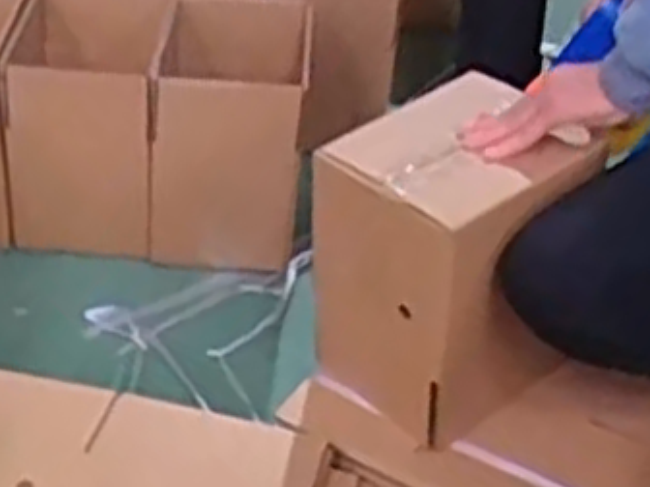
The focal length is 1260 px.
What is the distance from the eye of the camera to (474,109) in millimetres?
1113

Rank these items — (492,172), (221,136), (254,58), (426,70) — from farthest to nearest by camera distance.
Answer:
(426,70) > (254,58) > (221,136) > (492,172)

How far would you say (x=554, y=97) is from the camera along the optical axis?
3.253 feet

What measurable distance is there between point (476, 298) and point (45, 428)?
38.4 centimetres

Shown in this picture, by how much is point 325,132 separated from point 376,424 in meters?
0.527

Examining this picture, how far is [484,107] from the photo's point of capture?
44.01 inches

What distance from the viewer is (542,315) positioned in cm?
104.5

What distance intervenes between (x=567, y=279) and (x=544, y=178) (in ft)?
0.275

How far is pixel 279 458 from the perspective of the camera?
107.4 centimetres

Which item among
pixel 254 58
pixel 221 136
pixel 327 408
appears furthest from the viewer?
pixel 254 58

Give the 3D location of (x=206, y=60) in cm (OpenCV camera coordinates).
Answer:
(-13.9, -21.3, 147.0)

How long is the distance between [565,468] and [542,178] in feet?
0.915

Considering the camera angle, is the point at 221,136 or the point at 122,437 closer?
the point at 122,437

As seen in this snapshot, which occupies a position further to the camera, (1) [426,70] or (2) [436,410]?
(1) [426,70]

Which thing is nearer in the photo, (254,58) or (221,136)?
(221,136)

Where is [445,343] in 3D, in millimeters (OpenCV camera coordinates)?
(98, 82, 1042)

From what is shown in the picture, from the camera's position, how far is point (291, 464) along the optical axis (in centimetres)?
107.6

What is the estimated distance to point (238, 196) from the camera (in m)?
1.356

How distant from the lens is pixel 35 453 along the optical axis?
1054mm

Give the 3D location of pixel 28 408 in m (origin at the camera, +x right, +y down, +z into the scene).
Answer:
(-0.260, 0.145, 1.088)

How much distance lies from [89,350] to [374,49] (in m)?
0.508

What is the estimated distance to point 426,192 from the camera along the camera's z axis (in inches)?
39.50

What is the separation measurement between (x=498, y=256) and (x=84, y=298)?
0.502 metres
